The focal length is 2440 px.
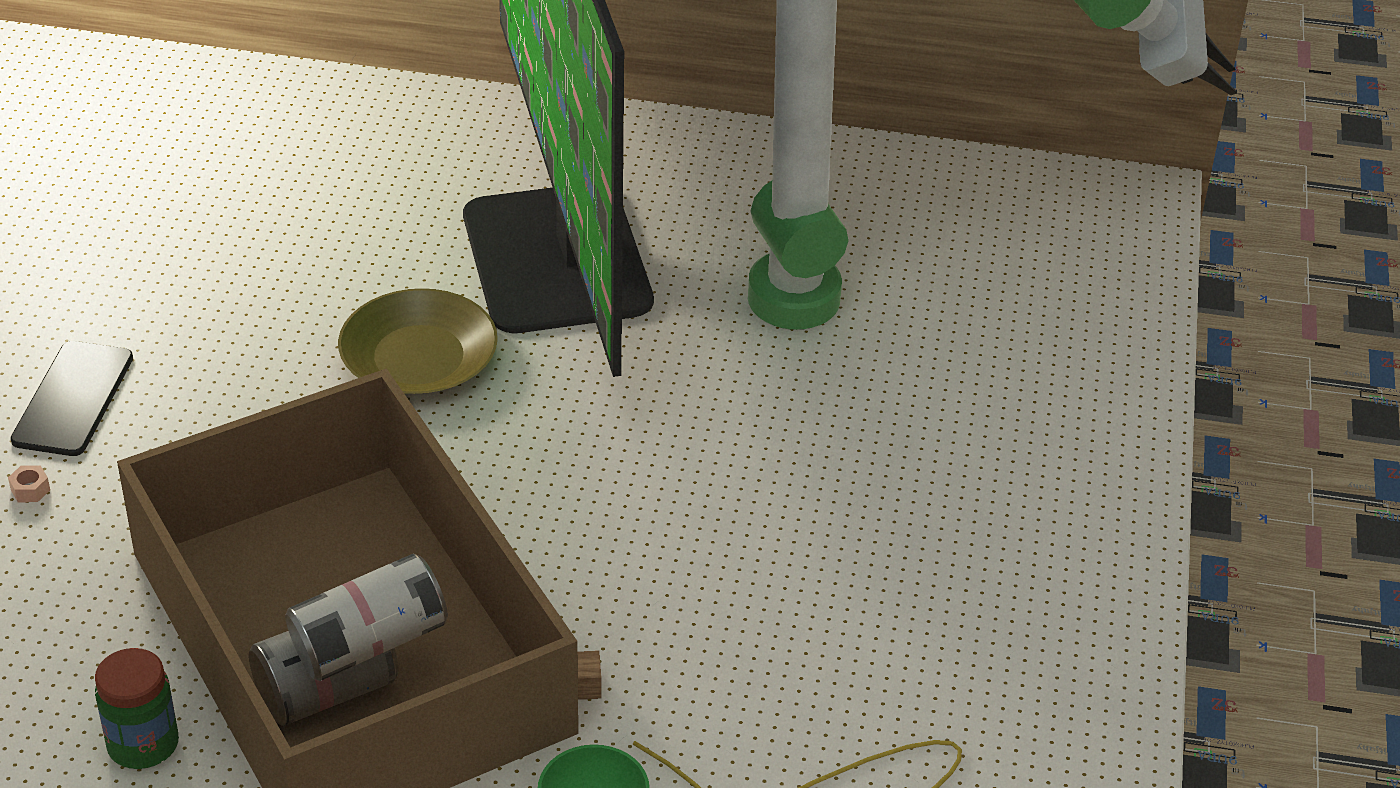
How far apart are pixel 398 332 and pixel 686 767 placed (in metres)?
0.620

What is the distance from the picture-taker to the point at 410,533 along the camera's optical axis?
2263mm

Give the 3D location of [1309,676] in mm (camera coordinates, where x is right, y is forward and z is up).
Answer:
(836, 3348, -388)

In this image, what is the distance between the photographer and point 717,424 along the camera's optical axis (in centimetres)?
238.7

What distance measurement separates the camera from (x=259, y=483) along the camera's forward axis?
2251mm

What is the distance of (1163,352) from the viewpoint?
2484mm

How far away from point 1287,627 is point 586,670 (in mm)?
1597

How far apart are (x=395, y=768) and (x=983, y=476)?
0.667 meters

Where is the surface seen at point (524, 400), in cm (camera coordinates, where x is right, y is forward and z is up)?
(-17.3, 240.5, -0.6)

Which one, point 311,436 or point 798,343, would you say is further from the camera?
point 798,343

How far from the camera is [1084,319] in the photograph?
2.519m

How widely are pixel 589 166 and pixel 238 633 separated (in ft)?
1.734

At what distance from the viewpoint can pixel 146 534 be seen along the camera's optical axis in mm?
2144

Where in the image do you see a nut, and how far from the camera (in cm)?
(29,477), 229.7 cm

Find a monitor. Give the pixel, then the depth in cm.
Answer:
[584, 178], 228.3 cm

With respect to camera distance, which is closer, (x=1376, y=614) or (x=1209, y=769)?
(x=1209, y=769)

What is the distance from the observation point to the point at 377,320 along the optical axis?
8.092 ft

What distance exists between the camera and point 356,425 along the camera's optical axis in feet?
7.443

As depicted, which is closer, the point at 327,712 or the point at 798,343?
the point at 327,712
